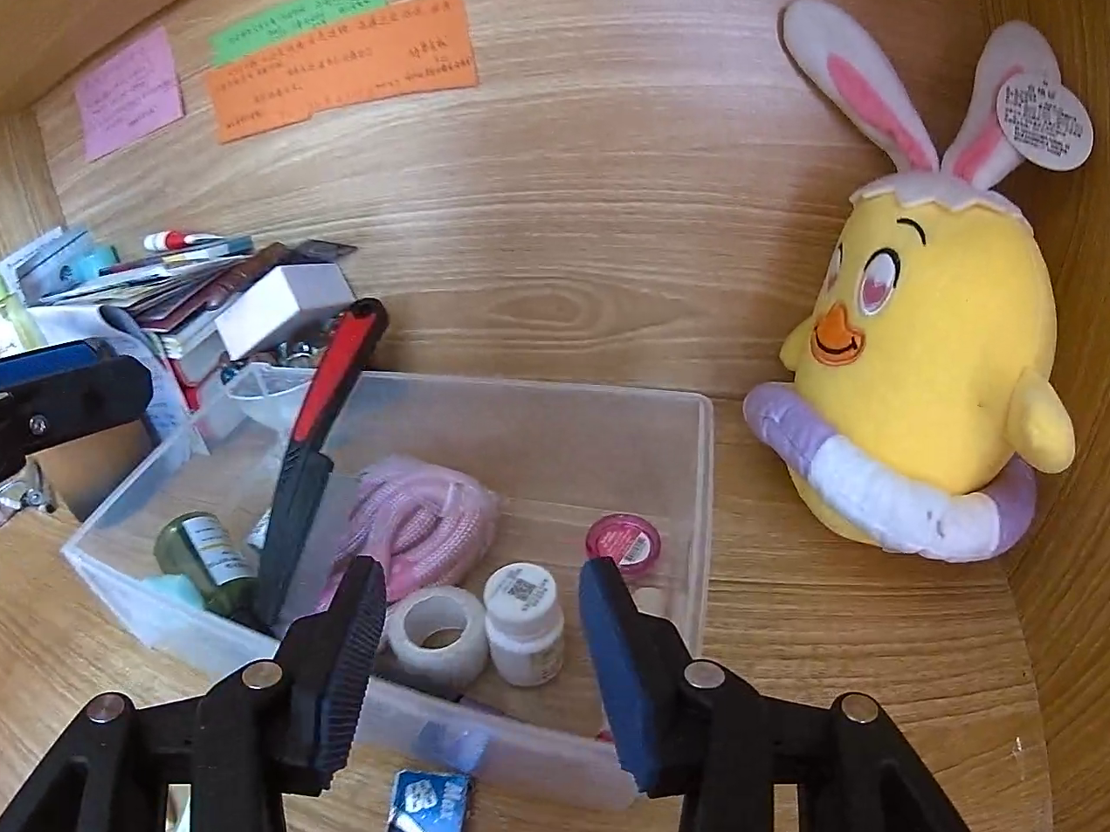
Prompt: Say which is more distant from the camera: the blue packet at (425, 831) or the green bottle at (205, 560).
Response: Farther: the green bottle

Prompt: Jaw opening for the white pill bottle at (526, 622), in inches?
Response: Around 1.1 in, I'd say.

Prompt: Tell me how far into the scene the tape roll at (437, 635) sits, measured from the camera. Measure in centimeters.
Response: Roughly 21.3 cm.

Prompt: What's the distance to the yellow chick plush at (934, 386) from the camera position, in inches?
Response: Looks like 5.8 in.

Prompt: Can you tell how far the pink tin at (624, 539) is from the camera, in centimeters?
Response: It's roughly 24.2 cm from the lens.

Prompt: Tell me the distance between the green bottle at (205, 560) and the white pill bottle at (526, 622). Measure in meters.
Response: My estimate is 0.145 m.

